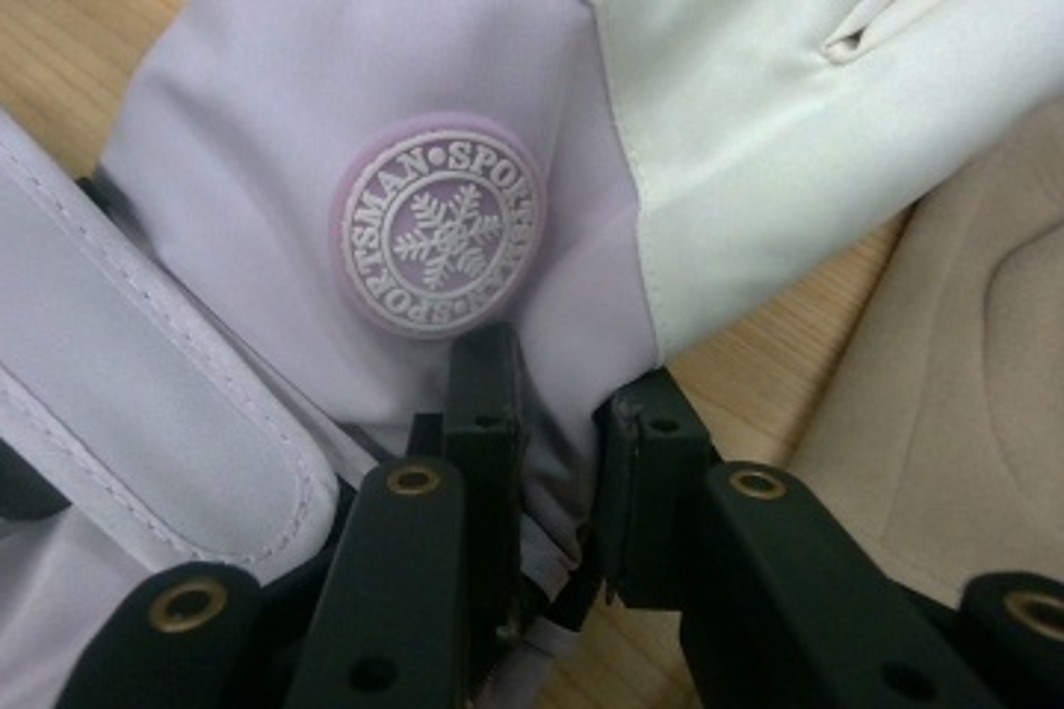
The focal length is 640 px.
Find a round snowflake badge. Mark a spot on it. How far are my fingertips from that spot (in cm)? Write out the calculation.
Where the fingertips would meet: pixel (534, 391), depth ≈ 11.2 cm
Round snowflake badge: pixel (435, 228), depth ≈ 8.1 cm
Ahead = object depth - fingertip depth = 8.1 - 11.2 = -3.1 cm
Right of the fingertips ≈ -1.5 cm
Down from the fingertips ≈ -2.2 cm
Distance = √(ahead² + right² + down²) = √((-3.1)² + (-1.5)² + (-2.2)²) = 4.1 cm
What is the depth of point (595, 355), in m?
0.087
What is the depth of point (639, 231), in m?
0.081
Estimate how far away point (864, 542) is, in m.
0.120
